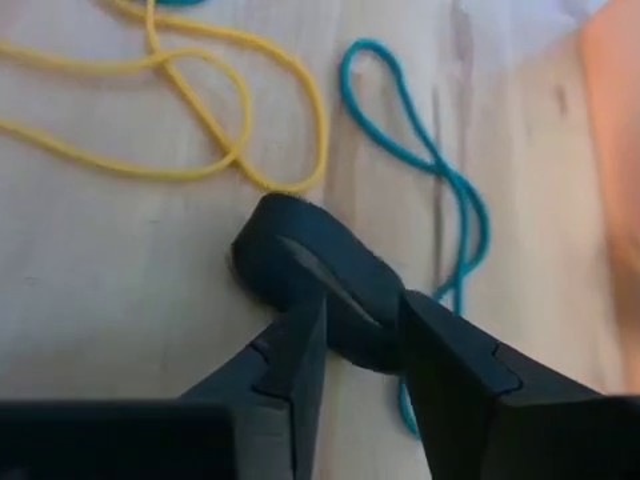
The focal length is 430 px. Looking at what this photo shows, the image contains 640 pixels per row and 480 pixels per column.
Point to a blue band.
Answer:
(439,174)

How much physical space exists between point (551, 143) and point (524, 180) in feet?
0.113

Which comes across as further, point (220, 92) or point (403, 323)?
point (220, 92)

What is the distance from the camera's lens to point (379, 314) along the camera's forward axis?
4.05 inches

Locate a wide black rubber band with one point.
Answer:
(298, 254)

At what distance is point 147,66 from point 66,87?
2.1 cm

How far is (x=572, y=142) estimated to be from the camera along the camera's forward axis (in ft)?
0.687

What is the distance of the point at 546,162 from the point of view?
194 mm

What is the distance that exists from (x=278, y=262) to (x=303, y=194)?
35mm

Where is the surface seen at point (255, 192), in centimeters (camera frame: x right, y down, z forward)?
(-1.8, -1.3, 12.2)

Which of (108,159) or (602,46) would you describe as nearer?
(108,159)

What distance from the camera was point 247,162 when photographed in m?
0.124

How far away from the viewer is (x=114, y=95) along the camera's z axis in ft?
0.366

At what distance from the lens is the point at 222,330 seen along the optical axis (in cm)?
10.8

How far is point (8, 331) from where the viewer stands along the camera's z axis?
88 millimetres

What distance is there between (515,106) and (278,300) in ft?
0.504

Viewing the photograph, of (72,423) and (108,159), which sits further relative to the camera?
(108,159)

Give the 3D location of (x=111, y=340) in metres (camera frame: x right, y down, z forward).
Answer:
(-0.046, 0.022, 0.096)

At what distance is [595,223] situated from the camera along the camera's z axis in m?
0.198
